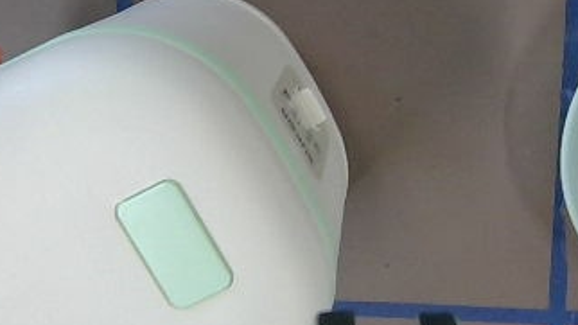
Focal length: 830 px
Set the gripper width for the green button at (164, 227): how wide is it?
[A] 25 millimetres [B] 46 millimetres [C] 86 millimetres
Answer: A
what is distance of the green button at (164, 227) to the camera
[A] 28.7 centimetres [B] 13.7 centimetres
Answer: A
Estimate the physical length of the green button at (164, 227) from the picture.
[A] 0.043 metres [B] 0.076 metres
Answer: A
